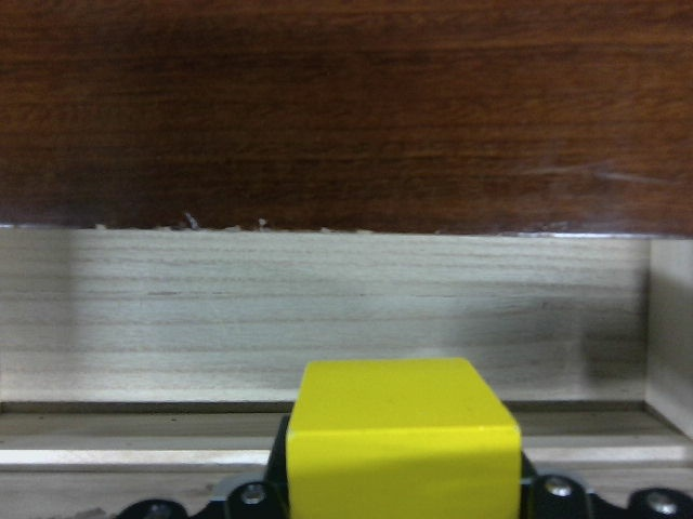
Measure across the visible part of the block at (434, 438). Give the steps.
Physical span ≈ 5.3 cm
Opposite edges: (287, 438), (520, 438)
Span in pixels = 520 - 287 = 233 px
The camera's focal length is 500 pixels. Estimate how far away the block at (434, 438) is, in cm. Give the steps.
Distance from the camera = focal length * physical span / span in pixels = 500 * 5.3 / 233 = 11.4 cm
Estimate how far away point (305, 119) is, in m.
0.147
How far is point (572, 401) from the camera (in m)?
0.243
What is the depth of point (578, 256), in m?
0.238
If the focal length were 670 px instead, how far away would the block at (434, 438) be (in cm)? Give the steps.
Distance from the camera = focal length * physical span / span in pixels = 670 * 5.3 / 233 = 15.2 cm
